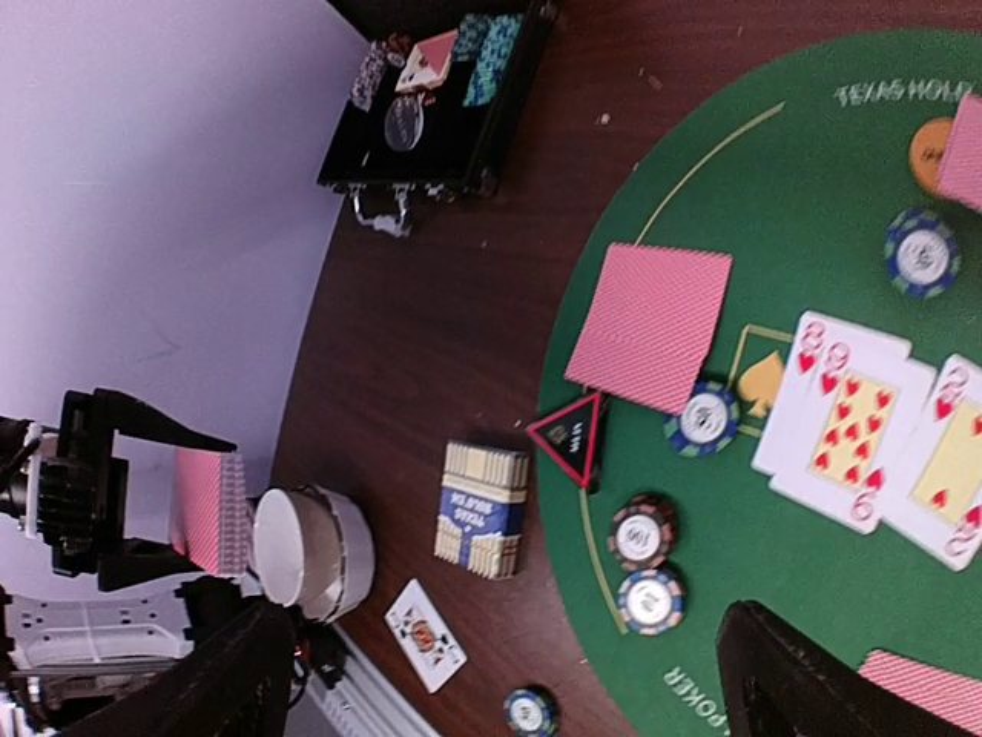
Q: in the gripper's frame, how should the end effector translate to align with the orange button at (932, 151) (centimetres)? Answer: Right by 23 centimetres, up by 11 centimetres.
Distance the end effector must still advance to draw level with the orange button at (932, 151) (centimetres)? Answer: About 17 centimetres.
